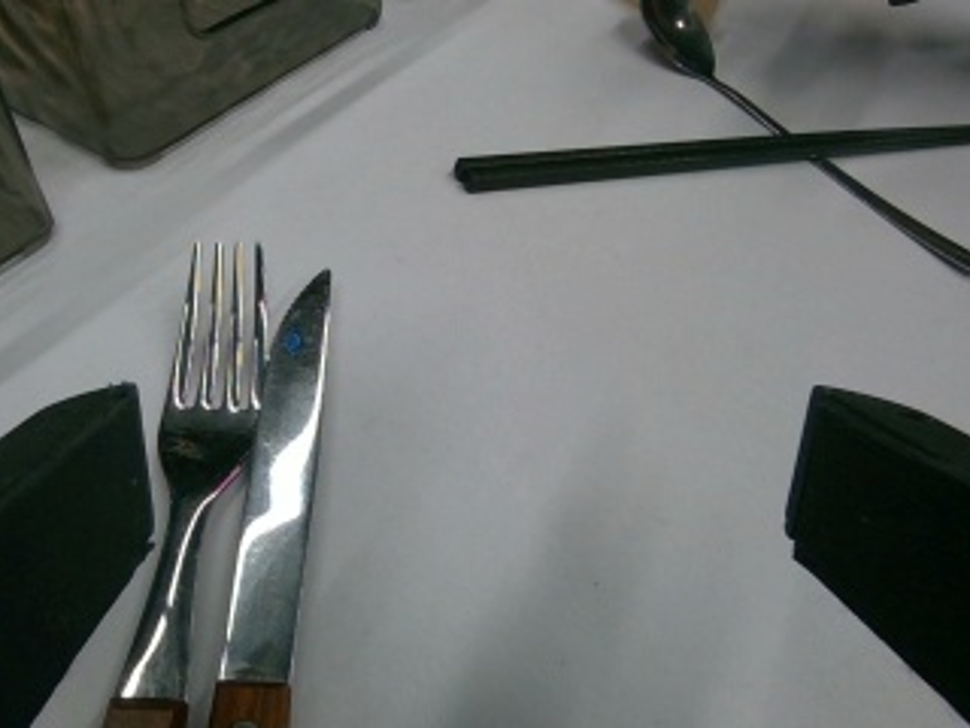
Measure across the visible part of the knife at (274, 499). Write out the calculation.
Physical size ≈ 1.4 cm
Endpoints: (245, 496), (312, 503)
Size in the image = sqrt((312 - 245)^2 + (503 - 496)^2) = 67 px
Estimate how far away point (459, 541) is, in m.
0.14
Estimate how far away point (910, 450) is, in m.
0.07
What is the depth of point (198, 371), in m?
0.16
